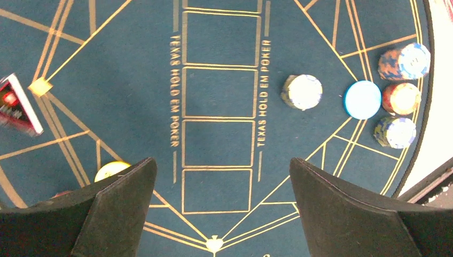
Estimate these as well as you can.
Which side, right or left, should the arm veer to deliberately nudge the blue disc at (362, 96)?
right
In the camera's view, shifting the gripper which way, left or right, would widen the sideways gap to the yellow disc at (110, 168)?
right
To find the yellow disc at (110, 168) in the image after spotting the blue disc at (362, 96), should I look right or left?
left
